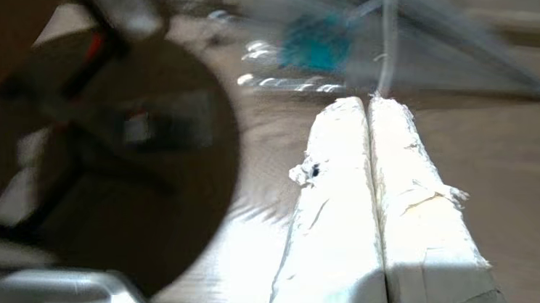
### Say the depth of point 460,111. (in metres)
0.778 metres

### In three-dimensional space, how far apart are point 256,195 and point 154,73? (in metres)
0.288 metres

### Check whether the distance from the camera to point 419,100 exceeds 0.37 metres. True or false?
true

### Now find how far point 419,100 is from point 469,196. (in metres)
0.183 metres

